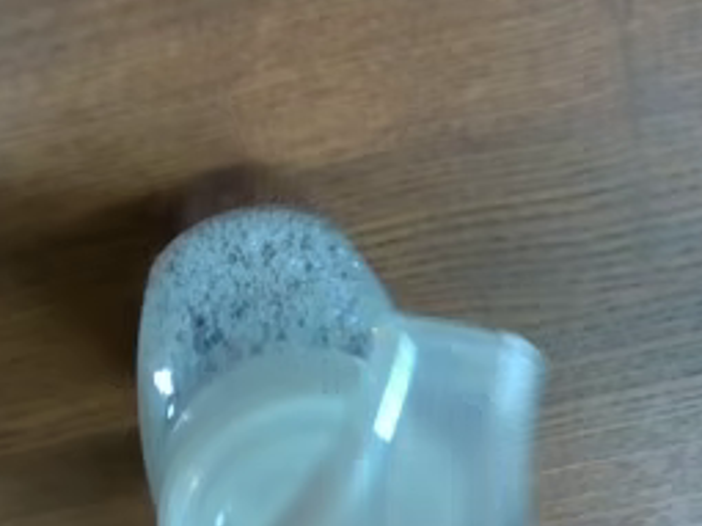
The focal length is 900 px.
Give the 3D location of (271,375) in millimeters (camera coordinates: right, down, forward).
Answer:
(-12, 16, 130)

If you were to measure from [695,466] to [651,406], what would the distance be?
2.3 centimetres

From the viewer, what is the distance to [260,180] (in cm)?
23.5

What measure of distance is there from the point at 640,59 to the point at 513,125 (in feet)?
0.121

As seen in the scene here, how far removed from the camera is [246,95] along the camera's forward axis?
23.1 centimetres

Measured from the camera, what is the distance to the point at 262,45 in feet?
0.753

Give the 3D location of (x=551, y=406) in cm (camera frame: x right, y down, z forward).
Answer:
(5.4, 3.9, 25.8)

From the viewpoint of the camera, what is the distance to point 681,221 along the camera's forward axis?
0.833ft

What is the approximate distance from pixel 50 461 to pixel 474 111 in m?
0.149

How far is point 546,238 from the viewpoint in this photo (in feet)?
0.817

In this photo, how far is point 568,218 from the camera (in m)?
0.249

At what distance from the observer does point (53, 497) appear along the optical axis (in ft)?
0.791

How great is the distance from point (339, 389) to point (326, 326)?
0.043ft

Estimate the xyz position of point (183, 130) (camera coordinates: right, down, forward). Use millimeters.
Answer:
(-44, -35, 230)

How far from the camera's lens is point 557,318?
25.3 cm

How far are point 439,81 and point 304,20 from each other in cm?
3.9

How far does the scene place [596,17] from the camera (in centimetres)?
24.1
